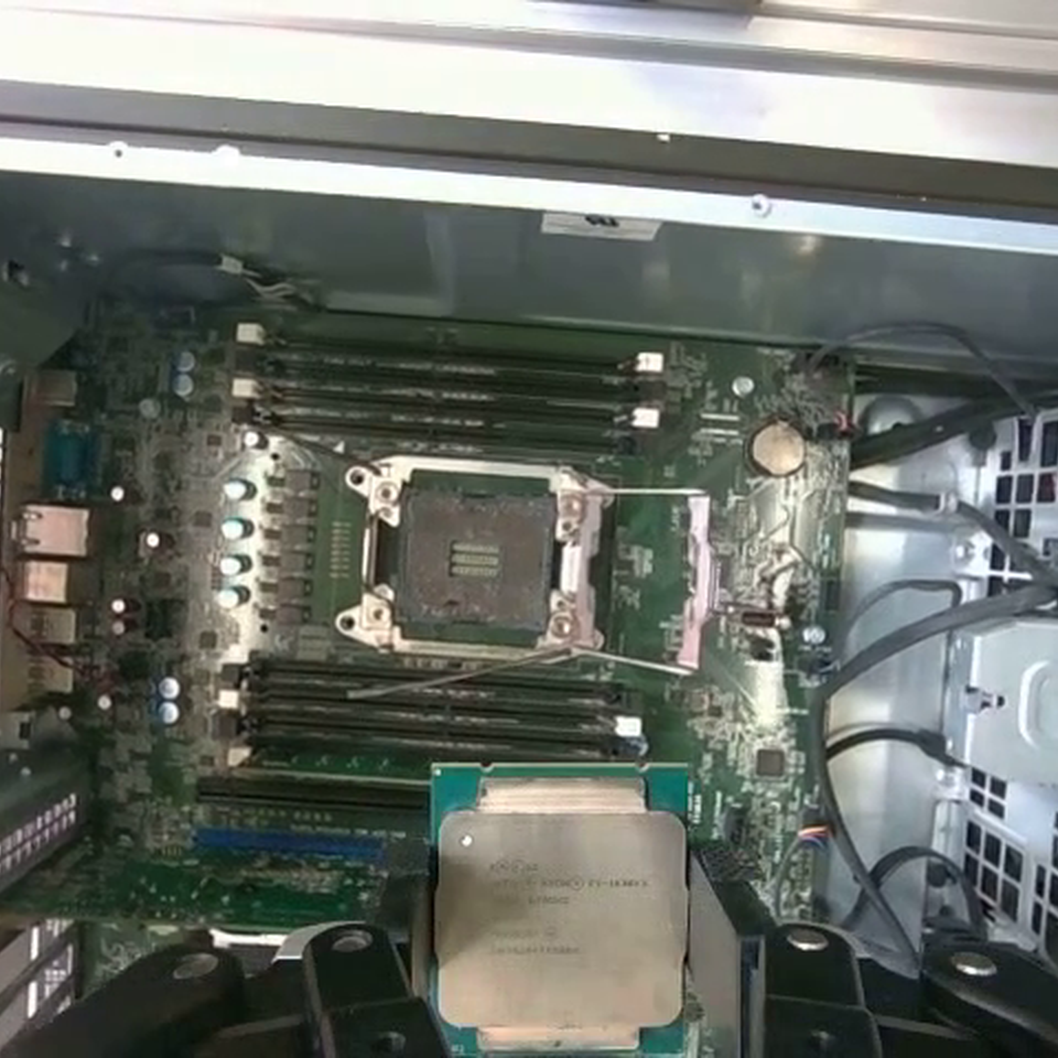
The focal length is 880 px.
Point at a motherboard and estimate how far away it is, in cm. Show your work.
Pixel: (391, 549)
Edge pixels: (71, 610), (830, 654)
Span in pixels = sqrt((830 - 71)^2 + (654 - 610)^2) = 760 px
True span ≈ 29.2 cm
Depth = focal length * true span / span in pixels = 880 * 29.2 / 760 = 33.8 cm
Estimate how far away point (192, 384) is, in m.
0.335
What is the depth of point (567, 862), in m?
0.151
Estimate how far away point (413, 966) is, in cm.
11.2
